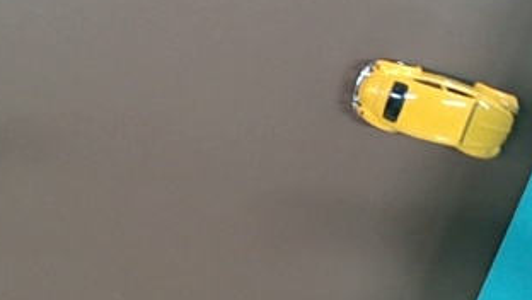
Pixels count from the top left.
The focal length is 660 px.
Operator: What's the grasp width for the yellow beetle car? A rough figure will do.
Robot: 0.04 m
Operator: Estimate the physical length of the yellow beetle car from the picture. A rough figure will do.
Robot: 0.11 m
